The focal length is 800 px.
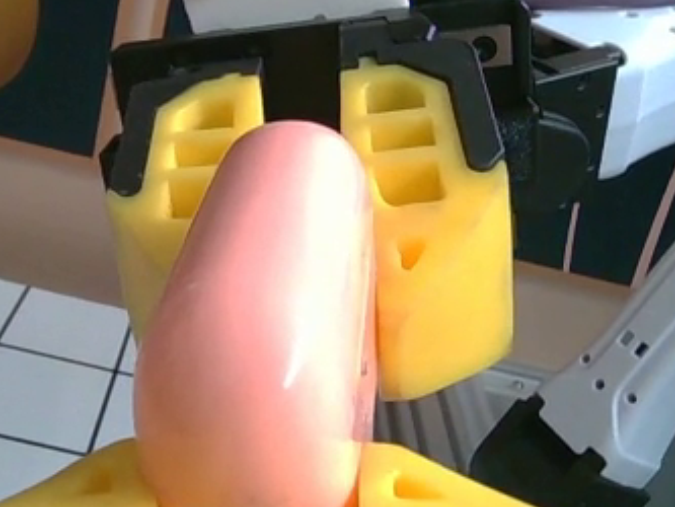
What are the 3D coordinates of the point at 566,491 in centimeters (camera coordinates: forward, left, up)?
(46.0, -12.3, -12.8)

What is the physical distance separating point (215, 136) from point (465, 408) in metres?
0.645

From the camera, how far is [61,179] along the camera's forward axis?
73.7cm

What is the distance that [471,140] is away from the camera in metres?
0.134

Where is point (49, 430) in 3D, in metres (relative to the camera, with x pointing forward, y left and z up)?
(0.567, 0.207, -0.128)

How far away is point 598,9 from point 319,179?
11.09 inches

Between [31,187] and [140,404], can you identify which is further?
[31,187]

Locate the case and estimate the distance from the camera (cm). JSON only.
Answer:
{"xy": [258, 335], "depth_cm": 7.3}

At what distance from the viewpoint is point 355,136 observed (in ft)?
0.454

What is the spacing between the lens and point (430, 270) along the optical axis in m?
0.115

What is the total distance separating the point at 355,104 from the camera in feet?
0.477

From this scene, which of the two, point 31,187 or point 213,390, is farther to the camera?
point 31,187

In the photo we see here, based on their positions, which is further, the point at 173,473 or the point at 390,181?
the point at 390,181

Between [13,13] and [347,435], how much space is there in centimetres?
69.6

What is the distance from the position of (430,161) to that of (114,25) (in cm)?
61.8

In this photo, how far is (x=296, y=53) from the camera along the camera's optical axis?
172mm

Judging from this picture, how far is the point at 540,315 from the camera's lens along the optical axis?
828 millimetres

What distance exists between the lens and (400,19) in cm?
16.5
